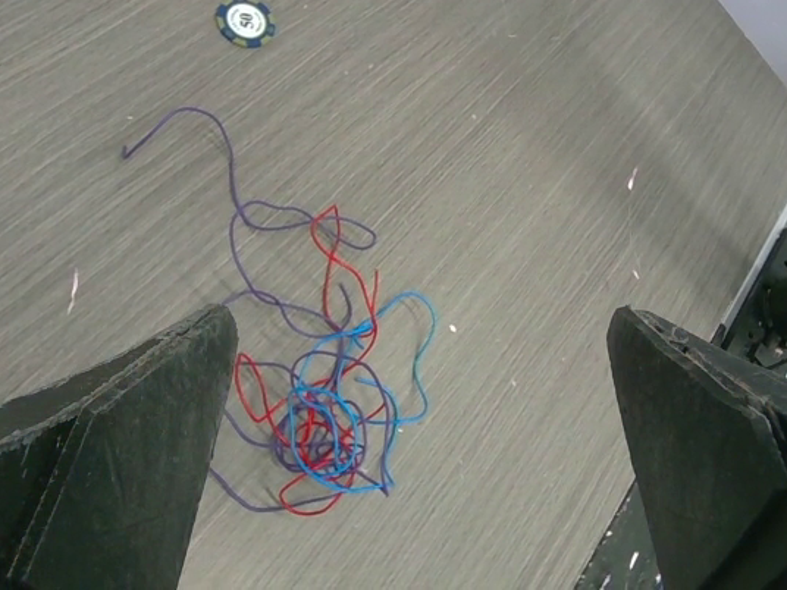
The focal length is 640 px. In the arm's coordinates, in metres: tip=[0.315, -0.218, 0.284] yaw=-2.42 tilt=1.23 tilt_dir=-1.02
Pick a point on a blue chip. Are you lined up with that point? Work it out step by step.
Blue chip: pixel (247, 24)
Spot straight below the gripper: (248, 398)
Error right in the image ≈ -0.025 m
Error up in the image ≈ 0.255 m
Image right, in the arm's axes = (cos(yaw), sin(yaw)) = (cos(-2.42), sin(-2.42)) = (-0.751, -0.661)
Image up, in the arm's axes = (-sin(yaw), cos(yaw)) = (0.661, -0.751)
Move = error right × image right + error up × image up = -0.025 × (-0.751, -0.661) + 0.255 × (0.661, -0.751) = (0.187, -0.175) m
Goal = tip + move = (0.315, -0.218) + (0.187, -0.175) = (0.502, -0.393) m
Distance to move = √(0.187² + (-0.175)²) = 0.256 m
Lined up (within 0.02 m)? 0.256 ≥ 0.02, so no
